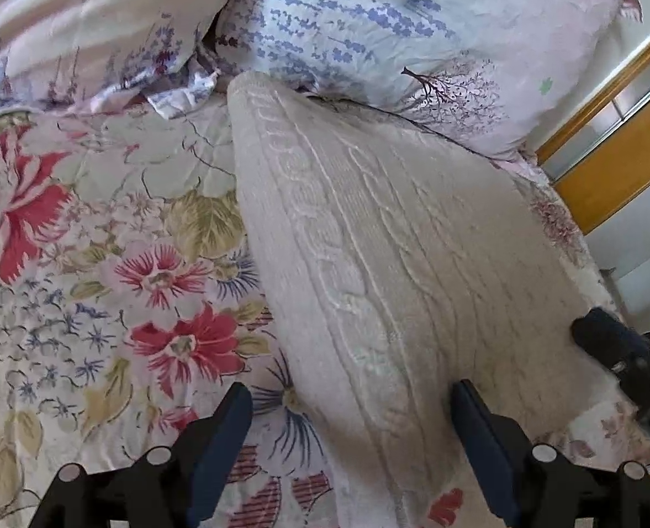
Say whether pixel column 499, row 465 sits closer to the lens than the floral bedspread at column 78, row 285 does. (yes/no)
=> yes
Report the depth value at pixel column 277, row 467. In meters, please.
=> 0.104 m
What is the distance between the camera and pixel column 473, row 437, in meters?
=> 0.085 m
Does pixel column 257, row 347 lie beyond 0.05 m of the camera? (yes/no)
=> yes
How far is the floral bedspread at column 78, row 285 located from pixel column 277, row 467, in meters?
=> 0.102 m
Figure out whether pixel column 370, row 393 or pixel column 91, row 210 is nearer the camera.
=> pixel column 370, row 393
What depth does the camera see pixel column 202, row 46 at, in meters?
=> 0.195 m
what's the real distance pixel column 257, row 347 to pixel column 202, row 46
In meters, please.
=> 0.209 m
